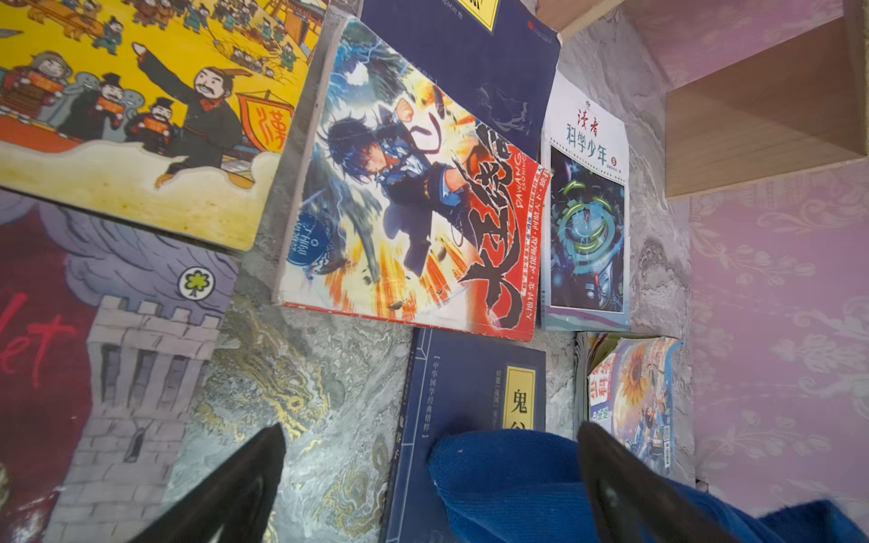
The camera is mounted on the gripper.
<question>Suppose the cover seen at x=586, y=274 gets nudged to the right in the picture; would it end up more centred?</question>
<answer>no</answer>
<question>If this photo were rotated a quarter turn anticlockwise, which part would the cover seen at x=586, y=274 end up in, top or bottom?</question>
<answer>top</answer>
